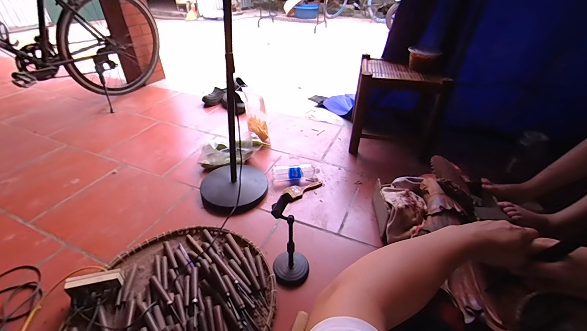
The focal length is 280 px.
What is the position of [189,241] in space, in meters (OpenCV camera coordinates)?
(-0.349, 0.253, 0.925)

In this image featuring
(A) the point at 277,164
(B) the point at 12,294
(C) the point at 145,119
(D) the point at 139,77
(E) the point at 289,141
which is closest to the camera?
(B) the point at 12,294

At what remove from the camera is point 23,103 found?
6.019 feet

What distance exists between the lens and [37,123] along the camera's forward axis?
162.5cm

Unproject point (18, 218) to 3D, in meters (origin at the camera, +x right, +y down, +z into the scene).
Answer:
(-1.002, 0.194, 1.007)

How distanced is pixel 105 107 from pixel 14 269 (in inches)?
46.84

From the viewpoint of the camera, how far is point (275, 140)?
60.77 inches

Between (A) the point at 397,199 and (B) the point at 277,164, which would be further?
(B) the point at 277,164

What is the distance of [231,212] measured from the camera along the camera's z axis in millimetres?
1005

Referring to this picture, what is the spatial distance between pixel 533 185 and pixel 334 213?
0.798m

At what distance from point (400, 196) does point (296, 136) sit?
30.72 inches

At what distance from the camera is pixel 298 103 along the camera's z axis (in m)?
2.118

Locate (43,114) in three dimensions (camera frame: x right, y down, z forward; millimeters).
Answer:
(-1539, -312, 1697)

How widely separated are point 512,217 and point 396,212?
0.353 metres

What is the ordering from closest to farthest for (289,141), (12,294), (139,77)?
(12,294) < (289,141) < (139,77)

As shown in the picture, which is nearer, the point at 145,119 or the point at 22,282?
the point at 22,282

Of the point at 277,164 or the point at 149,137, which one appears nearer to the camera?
the point at 277,164

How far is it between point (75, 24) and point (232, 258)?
1.711 metres

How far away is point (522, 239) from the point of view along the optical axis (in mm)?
389

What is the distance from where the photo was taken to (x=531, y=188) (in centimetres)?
108.6

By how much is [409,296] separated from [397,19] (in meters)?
1.527

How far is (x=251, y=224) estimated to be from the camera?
3.469 ft

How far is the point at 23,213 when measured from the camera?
1.030 meters
